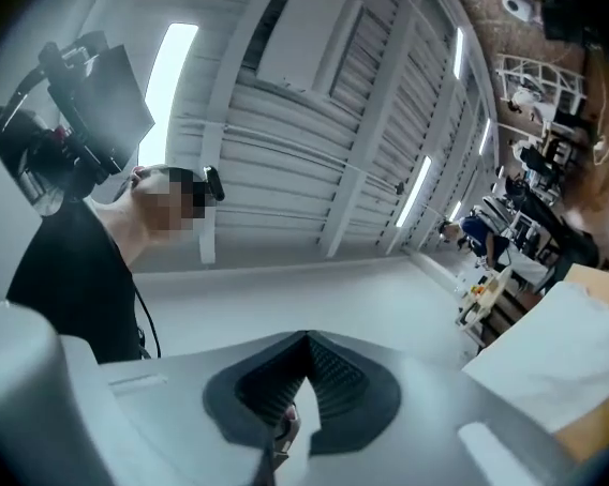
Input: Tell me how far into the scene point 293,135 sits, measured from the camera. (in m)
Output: Roughly 1.620 metres from the viewpoint.
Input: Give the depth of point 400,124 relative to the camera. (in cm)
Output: Close to 208.5 centimetres.
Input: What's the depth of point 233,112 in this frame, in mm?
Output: Depth: 1257 millimetres.
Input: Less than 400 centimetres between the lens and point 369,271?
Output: yep
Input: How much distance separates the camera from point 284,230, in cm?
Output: Roughly 223.0 centimetres.
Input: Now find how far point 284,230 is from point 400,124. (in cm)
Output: Approximately 253.5 centimetres.
